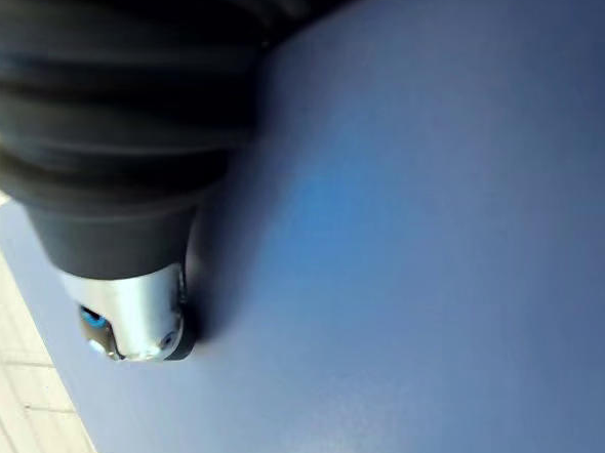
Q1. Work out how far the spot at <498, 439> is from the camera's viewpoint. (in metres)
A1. Roughly 0.081m.

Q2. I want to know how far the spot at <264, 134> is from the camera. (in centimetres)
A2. Roughly 8.0cm.

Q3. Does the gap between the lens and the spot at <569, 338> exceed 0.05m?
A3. Yes

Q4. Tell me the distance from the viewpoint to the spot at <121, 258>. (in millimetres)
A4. 73mm.

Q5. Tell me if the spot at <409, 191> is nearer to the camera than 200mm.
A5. Yes

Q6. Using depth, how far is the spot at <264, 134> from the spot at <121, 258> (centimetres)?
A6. Looks like 4.6cm.

